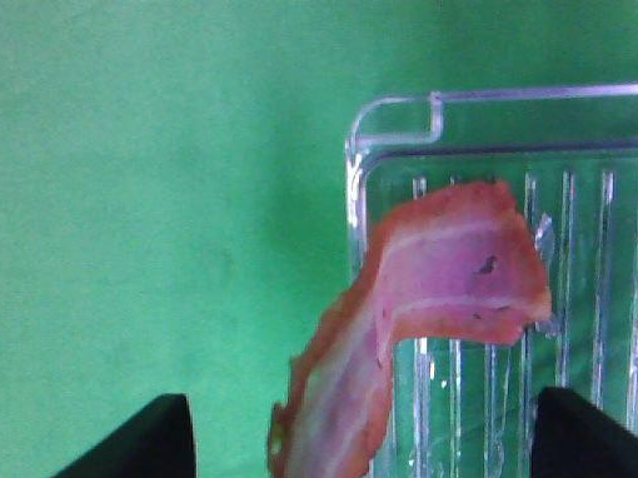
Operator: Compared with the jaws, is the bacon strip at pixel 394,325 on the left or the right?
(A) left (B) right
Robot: (B) right
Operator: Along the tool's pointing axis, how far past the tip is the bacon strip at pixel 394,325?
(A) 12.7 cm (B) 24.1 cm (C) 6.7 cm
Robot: (C) 6.7 cm
